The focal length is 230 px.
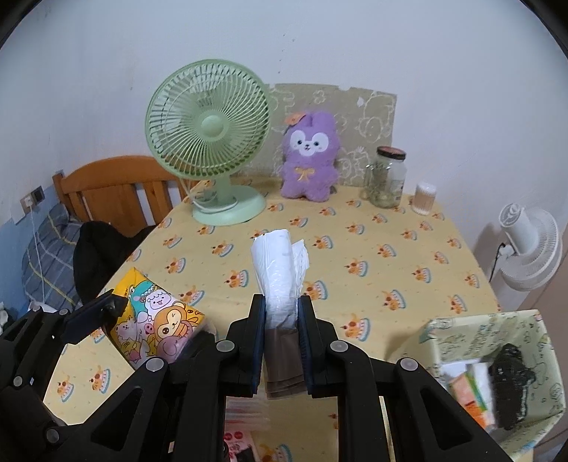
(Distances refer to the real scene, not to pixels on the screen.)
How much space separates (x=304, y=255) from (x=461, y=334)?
0.175 meters

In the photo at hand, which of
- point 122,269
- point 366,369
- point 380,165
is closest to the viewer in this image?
point 366,369

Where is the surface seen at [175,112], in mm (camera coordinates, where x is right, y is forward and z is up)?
(-166, 291, 186)

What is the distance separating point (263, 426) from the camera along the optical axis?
161mm

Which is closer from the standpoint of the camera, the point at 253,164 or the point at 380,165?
the point at 380,165

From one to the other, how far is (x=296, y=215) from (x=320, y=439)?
0.412 meters

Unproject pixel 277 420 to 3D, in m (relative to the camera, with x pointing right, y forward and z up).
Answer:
(-0.006, 0.166, -0.185)

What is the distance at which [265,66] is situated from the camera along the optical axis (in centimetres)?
47.0

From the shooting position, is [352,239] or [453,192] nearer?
[352,239]

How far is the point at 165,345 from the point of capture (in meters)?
0.090

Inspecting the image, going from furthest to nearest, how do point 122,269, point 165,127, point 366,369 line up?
point 122,269
point 165,127
point 366,369

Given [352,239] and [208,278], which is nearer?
[208,278]

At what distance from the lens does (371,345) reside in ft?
0.771

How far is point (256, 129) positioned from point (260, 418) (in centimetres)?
40.7

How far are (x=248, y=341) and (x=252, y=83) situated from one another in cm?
36.7

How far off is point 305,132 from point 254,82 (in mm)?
211

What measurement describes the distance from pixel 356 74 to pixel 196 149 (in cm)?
42.8

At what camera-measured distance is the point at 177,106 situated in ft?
0.941

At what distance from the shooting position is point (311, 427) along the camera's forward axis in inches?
6.26

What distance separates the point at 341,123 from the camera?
52.9 cm

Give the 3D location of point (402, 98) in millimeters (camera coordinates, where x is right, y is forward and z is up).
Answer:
(301, 456, 344)

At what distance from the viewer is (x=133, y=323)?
0.098 m

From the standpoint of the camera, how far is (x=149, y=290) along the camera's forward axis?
4.41 inches
